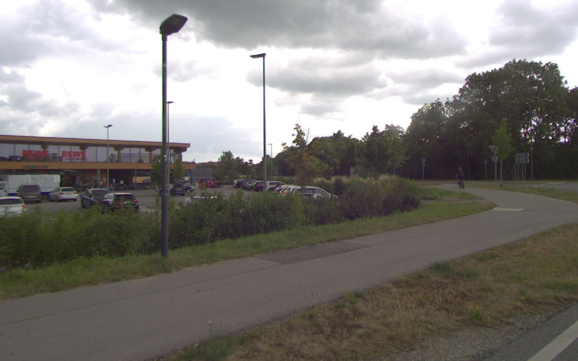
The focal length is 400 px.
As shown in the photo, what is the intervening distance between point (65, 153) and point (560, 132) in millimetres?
70935

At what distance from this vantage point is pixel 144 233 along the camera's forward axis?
12.3m

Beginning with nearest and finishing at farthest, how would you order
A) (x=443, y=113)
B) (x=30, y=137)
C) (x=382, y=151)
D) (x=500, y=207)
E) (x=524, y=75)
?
(x=500, y=207) < (x=382, y=151) < (x=524, y=75) < (x=30, y=137) < (x=443, y=113)

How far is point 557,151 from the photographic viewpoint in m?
52.2

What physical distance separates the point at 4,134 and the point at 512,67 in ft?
236

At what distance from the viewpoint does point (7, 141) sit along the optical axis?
200 feet

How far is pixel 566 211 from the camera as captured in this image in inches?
486

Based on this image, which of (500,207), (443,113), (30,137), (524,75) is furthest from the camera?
(443,113)

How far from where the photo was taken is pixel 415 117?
7486 cm

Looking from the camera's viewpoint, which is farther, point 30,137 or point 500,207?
point 30,137

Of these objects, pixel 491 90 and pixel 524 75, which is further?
pixel 491 90

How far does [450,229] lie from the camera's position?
32.3 ft

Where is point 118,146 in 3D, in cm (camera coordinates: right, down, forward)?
(-2957, -580, 7046)

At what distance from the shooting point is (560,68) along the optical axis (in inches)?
1995

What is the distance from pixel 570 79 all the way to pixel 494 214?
2074 inches

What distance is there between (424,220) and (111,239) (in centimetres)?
832

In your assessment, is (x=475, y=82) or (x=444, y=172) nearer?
(x=475, y=82)

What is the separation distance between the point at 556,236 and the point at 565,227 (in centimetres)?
175

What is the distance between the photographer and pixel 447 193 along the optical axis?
23.4 metres

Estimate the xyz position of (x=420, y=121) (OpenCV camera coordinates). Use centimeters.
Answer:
(2549, -1101, 7554)

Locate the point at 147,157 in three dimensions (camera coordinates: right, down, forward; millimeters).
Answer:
(-25636, -3999, 73460)

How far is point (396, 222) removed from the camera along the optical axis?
431 inches

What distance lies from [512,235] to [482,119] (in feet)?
166
